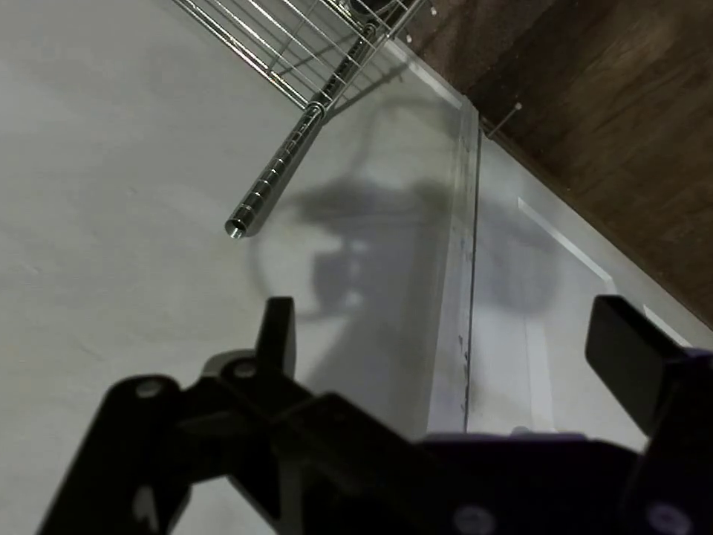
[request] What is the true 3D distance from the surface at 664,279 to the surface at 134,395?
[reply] ~160.0 centimeters
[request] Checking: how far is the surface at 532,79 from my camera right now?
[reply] ~123.4 centimeters
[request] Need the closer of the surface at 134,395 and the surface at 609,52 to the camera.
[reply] the surface at 134,395
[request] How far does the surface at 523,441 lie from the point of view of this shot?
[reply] ~9.6 centimeters
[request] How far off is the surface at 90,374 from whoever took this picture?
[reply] ~37.2 centimeters
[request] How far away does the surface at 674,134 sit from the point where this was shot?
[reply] ~123.9 centimeters
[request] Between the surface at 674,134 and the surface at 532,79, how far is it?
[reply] ~33.9 centimeters
